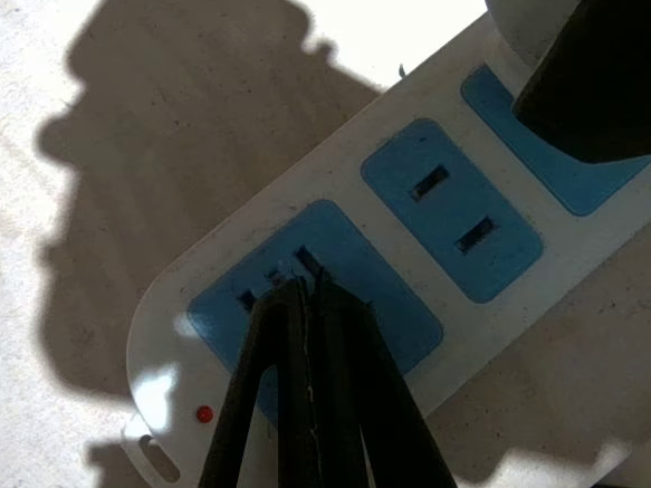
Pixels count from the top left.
**Question:** How far back from the lens is the surface at (x=427, y=300)?
a: 0.15 m
b: 0.09 m
**Answer:** a: 0.15 m

**Question:** Estimate the distance from the camera to the surface at (x=57, y=58).
a: 0.69 m
b: 0.44 m
c: 0.28 m
d: 0.18 m
**Answer:** d: 0.18 m

**Question:** How far does the surface at (x=315, y=193) lie from the point of view of this shot?
a: 0.30 m
b: 0.15 m
**Answer:** b: 0.15 m

**Question:** Which is nearer in depth, the surface at (x=501, y=340) or the surface at (x=108, y=240)?
a: the surface at (x=501, y=340)
b: the surface at (x=108, y=240)
**Answer:** a: the surface at (x=501, y=340)

**Question:** If I'm looking through this camera, how far away is the surface at (x=462, y=457)?
a: 0.29 m
b: 0.16 m
**Answer:** b: 0.16 m

